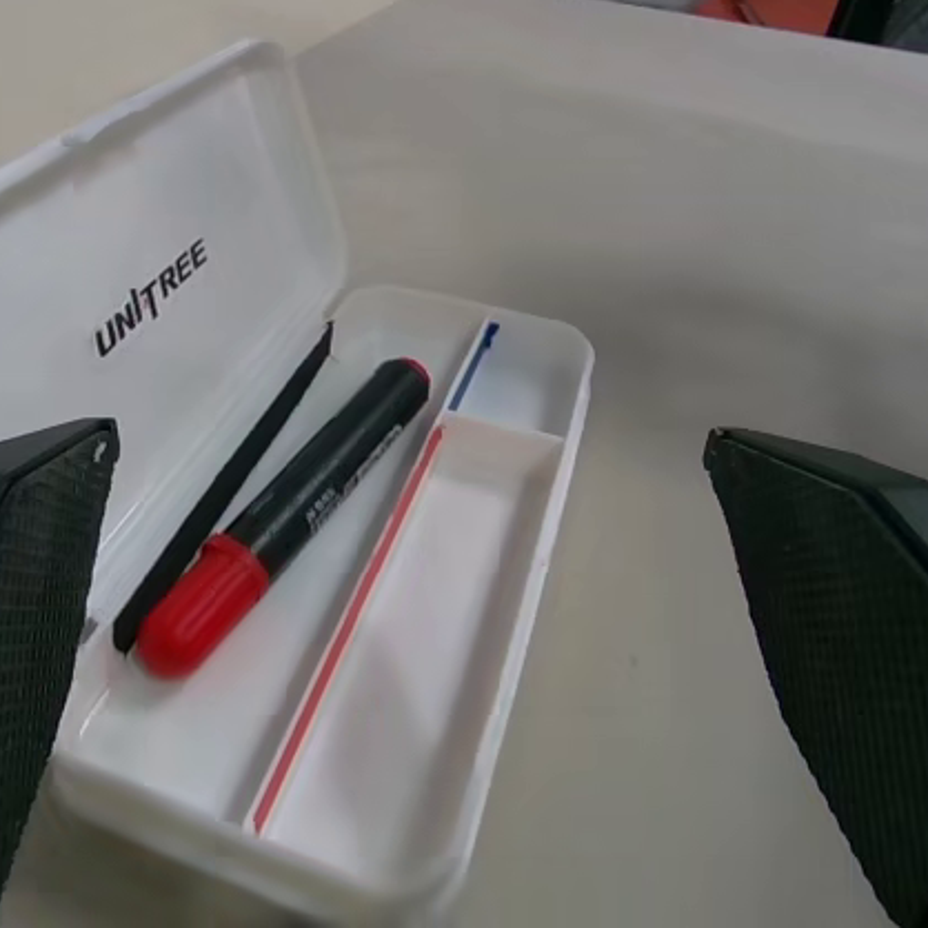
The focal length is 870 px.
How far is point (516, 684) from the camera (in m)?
0.162
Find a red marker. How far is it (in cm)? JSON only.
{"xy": [240, 560], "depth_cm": 16.9}
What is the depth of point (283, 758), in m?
0.148
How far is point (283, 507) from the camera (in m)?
0.183
